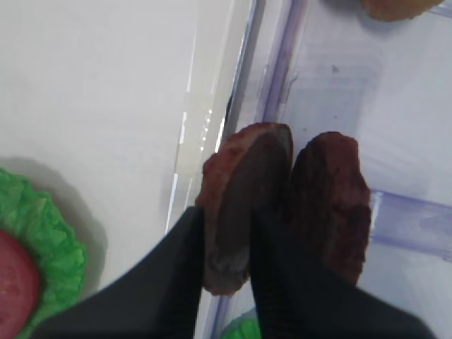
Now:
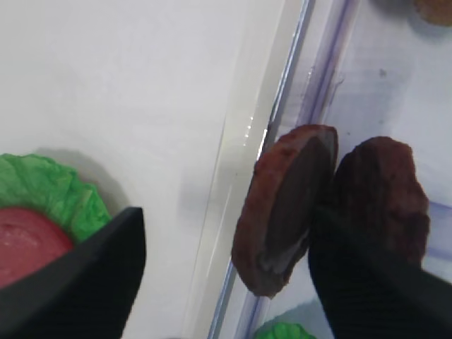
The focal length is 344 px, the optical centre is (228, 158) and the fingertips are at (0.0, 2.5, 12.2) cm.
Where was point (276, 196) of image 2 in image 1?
[223, 196]
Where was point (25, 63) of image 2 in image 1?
out of view
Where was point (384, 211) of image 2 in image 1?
[328, 205]
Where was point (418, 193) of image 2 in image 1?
[360, 185]
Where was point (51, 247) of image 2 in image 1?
[6, 259]
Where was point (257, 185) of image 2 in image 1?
[205, 185]
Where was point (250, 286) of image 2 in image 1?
[205, 286]
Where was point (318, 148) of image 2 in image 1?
[270, 146]
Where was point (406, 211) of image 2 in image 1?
[348, 203]
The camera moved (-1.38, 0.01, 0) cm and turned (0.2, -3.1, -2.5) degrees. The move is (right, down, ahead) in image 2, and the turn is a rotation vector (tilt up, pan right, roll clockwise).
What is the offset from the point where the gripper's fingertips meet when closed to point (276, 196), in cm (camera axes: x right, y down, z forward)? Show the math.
Match in image 1: (223, 196)
Lens distortion: small
With the camera's turn undone = (223, 196) rotated by (-0.2, 3.1, 2.5) degrees = (240, 197)
Disparity in x = 240 - 276 = -36 px
Pixels from centre = 240 - 228 = 12 px
Depth = (focal length * move right - pixels from centre * move ahead) / disparity = (344 * (-1.38) - 12 * 0) / (-36) = (-474.72 - 0) / (-36) = -474.72 / (-36) = 13.2 cm
Right of the camera = (x - centre x) * depth / focal length = (276 - 228) * 13.2 / 344 = 1.8 cm
Down from the camera = (y - centre y) * depth / focal length = (196 - 158) * 13.2 / 344 = 1.5 cm
From the fingertips = (right, down, depth) - fingertips = (1.8, 1.5, 13.2) - (0.0, 2.5, 12.2) = (1.8, -1.0, 1.0) cm
Would the fingertips close on that exact spot? maybe
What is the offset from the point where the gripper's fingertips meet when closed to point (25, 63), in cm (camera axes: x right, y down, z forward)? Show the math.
Match in image 1: out of view, so can't triangulate
Depth by eye ~ 21.6 cm
Right of the camera ~ -12.6 cm
Down from the camera ~ -5.9 cm
From the fingertips = (right, down, depth) - fingertips = (-12.6, -5.9, 21.6) - (0.0, 2.5, 12.2) = (-12.6, -8.4, 9.4) cm
Would the fingertips close on that exact spot? no
